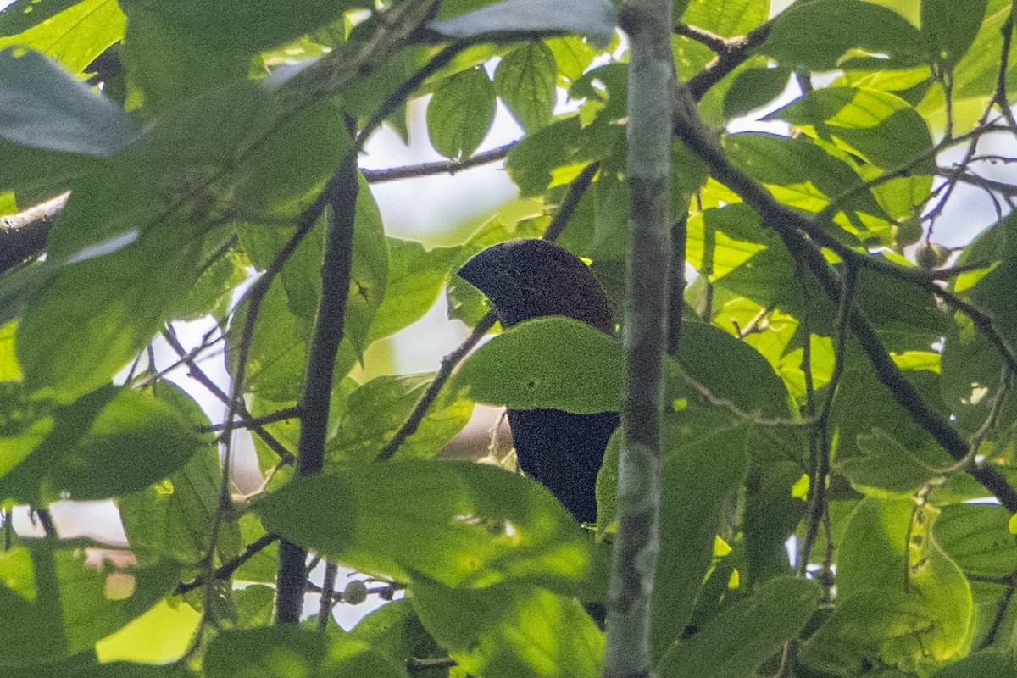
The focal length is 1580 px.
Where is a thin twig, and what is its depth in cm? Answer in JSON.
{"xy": [320, 375], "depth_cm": 54.3}
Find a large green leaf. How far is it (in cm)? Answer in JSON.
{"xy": [433, 523], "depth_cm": 41.0}
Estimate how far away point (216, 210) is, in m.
0.412
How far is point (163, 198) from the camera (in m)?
0.402
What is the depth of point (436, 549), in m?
0.412
